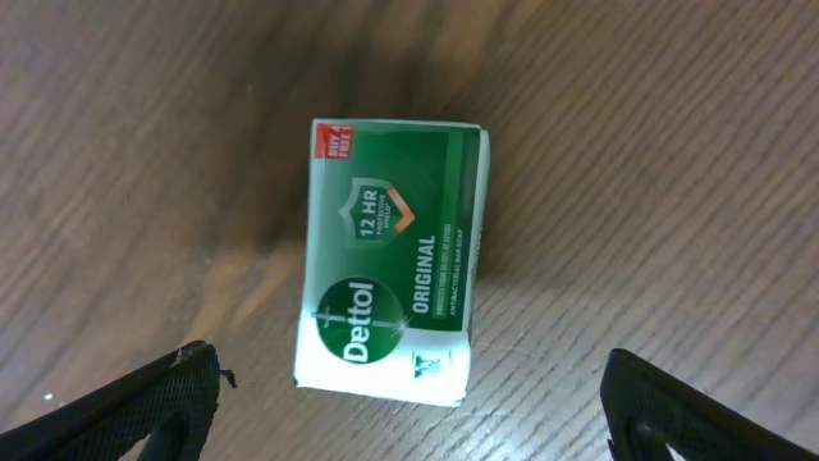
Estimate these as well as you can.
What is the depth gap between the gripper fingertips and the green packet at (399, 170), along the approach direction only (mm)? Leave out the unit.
48

